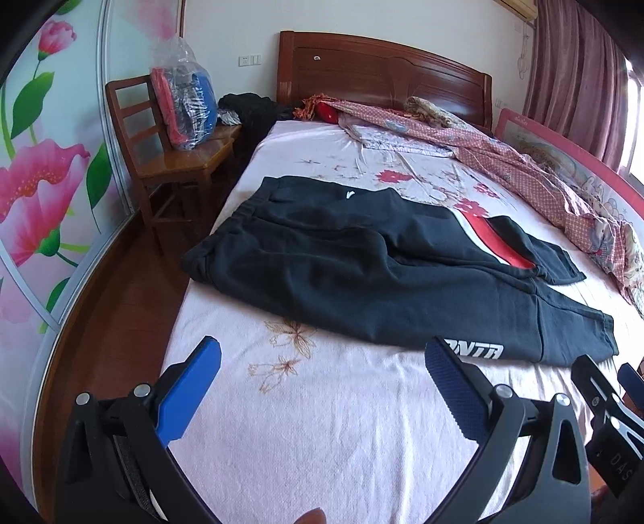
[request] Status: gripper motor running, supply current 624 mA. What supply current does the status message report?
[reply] 624 mA
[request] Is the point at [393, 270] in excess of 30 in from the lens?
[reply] No
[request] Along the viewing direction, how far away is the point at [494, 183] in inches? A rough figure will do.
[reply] Maybe 29 in.
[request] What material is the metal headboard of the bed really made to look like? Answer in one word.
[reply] Wood
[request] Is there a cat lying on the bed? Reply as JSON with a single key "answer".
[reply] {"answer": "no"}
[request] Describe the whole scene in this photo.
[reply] A bedroom is seen from a gripper camera, with dark sweatpants laid across a bed covered by a pale floral sheet. A chair holding a plastic-wrapped bundle stands to the left, near a panel decorated with large pink flowers. Patterned bedding is bunched up toward the head of the bed, and a mauve curtain hangs by the window on the right.
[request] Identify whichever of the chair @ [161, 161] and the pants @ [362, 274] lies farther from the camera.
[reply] Probably the chair.
